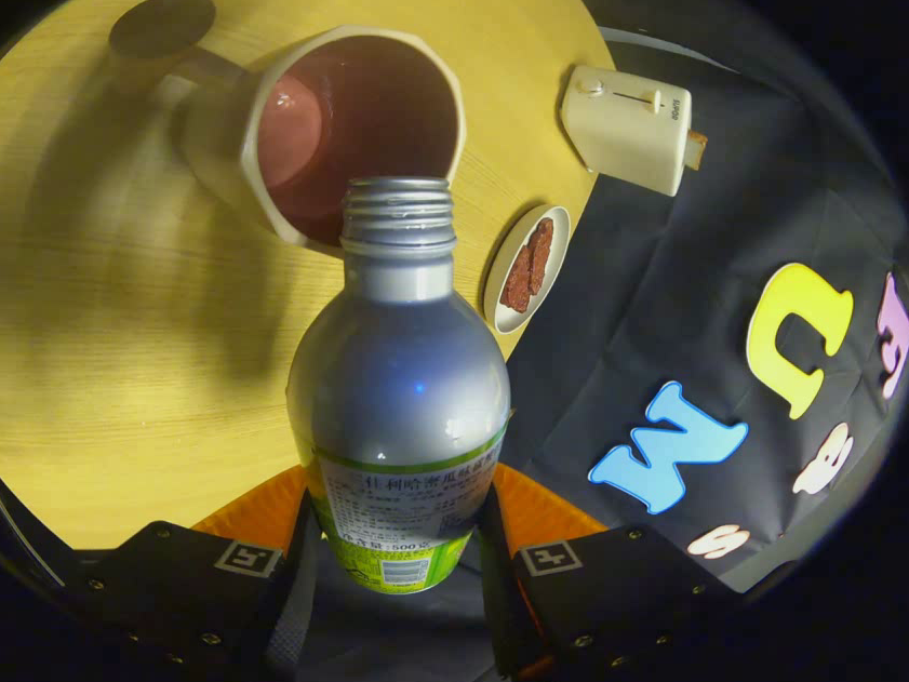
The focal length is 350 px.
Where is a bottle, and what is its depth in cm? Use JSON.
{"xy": [399, 374], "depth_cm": 7.6}
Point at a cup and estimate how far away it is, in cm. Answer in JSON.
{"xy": [352, 131], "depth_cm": 14.9}
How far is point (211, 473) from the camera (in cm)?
26.6
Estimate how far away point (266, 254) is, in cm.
20.9
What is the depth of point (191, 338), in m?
0.199
